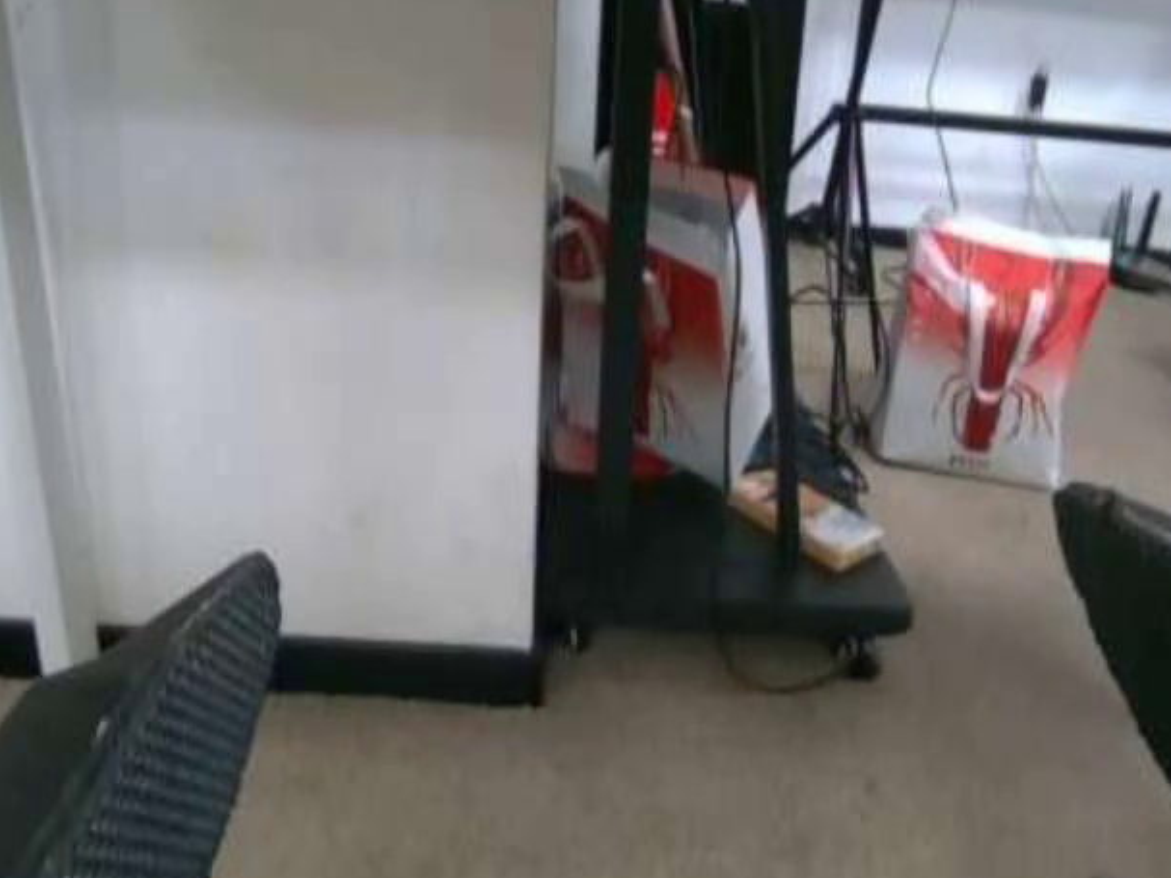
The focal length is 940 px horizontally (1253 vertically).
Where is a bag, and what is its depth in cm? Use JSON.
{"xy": [998, 307], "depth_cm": 145.0}
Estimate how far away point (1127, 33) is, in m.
2.84
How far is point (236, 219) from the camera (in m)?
0.83
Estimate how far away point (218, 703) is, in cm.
9.7
